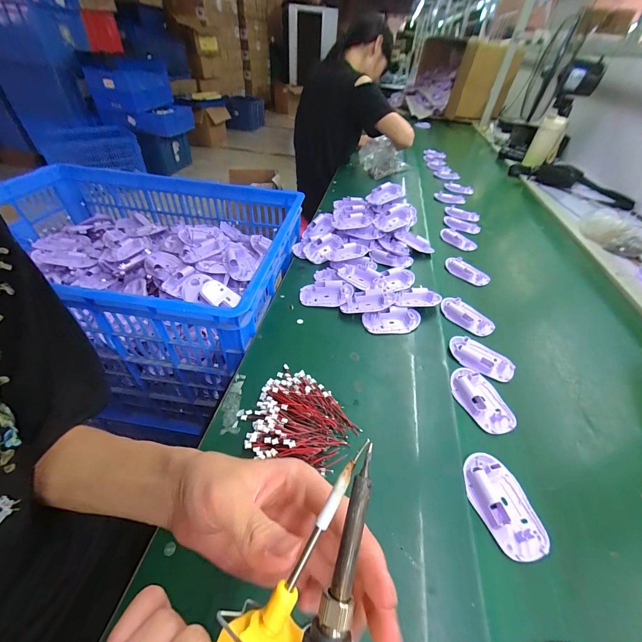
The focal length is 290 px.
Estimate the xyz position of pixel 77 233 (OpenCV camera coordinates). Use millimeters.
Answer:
(-595, -215, 711)

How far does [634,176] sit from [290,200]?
3.570 ft

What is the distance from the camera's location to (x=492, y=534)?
0.290 metres

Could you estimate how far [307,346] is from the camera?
0.460 metres

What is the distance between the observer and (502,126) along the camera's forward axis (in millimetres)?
1405

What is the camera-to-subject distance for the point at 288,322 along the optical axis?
0.496 m

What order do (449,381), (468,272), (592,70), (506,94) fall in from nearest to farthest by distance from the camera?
1. (449,381)
2. (468,272)
3. (592,70)
4. (506,94)

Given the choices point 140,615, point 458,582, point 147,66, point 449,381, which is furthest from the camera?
point 147,66

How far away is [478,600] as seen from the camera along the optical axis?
0.824ft

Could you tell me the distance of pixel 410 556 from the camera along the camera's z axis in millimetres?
270

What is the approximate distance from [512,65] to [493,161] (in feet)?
2.035

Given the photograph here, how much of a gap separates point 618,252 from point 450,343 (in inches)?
22.41

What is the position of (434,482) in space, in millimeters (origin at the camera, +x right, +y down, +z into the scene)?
(124, 176, 318)

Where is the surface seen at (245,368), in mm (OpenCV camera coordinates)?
(-111, 69, 424)

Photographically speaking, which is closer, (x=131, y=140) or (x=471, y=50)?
(x=471, y=50)

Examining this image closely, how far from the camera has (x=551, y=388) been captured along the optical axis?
1.388ft

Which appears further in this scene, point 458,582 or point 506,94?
point 506,94

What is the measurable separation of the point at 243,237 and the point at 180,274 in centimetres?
20.8

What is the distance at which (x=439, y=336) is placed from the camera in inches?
19.06

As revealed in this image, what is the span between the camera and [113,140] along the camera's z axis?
2.063m

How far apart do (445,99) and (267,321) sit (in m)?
1.851

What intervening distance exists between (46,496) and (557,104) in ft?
5.415

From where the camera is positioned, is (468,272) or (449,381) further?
(468,272)
